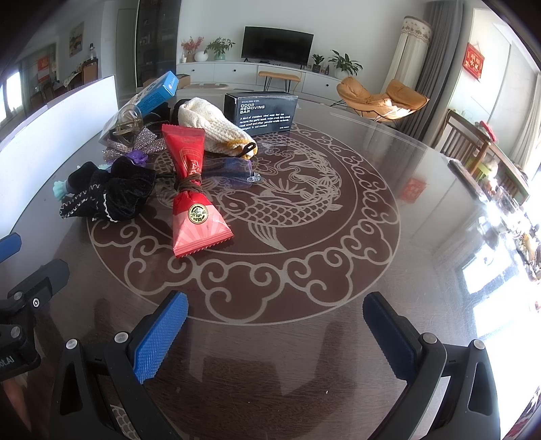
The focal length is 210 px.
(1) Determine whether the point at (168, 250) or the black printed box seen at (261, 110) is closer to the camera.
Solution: The point at (168, 250).
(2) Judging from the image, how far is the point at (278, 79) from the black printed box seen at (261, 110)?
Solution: 255.8 centimeters.
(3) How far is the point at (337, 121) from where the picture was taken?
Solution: 38.9 centimeters.
